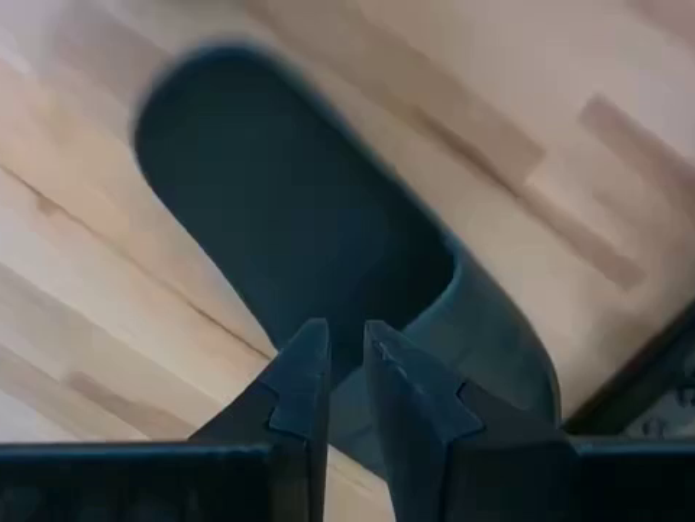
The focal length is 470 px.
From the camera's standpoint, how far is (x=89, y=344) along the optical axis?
0.230 meters

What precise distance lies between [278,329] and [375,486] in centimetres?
10.3

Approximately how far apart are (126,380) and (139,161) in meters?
0.114

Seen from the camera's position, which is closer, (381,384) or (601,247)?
(381,384)

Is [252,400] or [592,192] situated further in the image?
[592,192]

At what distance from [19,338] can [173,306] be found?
88mm

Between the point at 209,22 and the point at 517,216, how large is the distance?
15.1cm

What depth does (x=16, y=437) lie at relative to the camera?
0.248 metres

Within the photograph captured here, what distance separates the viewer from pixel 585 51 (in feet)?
0.612

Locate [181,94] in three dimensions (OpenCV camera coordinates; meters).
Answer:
(-0.069, -0.069, 0.191)

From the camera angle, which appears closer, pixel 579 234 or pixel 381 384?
pixel 381 384

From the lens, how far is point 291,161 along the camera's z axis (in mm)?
197

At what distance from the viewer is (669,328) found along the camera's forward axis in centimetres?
21.6

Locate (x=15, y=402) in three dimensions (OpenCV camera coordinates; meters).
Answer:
(-0.182, 0.077, 0.242)

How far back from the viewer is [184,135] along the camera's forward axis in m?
0.195

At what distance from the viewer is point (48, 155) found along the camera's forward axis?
0.203 metres

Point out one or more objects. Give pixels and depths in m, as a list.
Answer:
- strap (488, 348): 0.213 m

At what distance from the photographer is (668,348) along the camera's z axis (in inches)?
8.33
